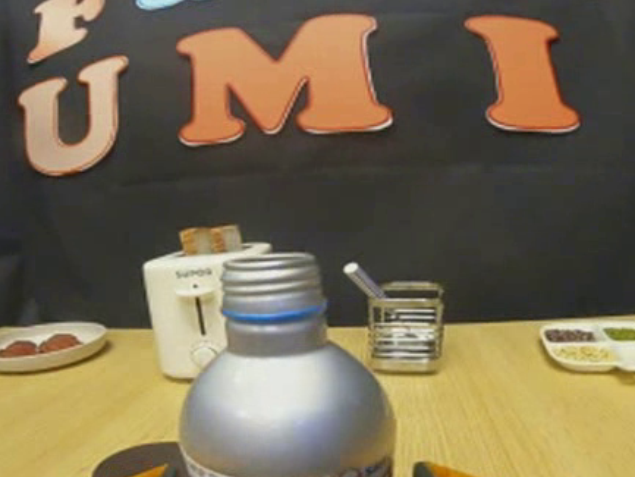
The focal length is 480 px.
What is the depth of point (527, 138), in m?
0.733
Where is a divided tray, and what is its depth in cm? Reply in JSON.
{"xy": [613, 345], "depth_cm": 46.9}
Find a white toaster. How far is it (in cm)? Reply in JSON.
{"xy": [191, 313], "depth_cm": 53.3}
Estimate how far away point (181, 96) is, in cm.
83.3
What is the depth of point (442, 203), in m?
0.796
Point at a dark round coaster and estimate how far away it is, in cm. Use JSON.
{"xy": [134, 461], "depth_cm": 36.1}
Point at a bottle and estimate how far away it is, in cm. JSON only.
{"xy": [288, 445], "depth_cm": 13.9}
